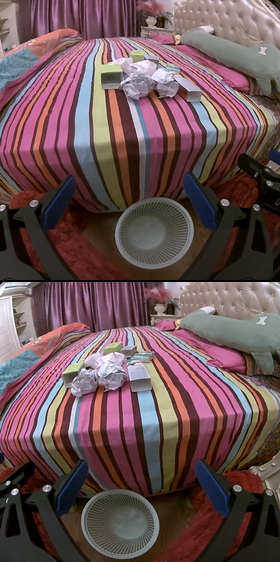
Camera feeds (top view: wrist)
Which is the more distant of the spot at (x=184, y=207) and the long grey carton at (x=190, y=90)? The spot at (x=184, y=207).
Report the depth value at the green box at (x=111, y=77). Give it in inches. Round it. Approx. 12 inches.
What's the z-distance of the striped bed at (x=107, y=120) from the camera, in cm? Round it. Approx. 25 centimetres.
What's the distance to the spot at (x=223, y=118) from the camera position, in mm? Approx. 296 millimetres.
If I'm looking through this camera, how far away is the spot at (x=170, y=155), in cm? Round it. Approx. 27 centimetres.
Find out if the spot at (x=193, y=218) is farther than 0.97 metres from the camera No.
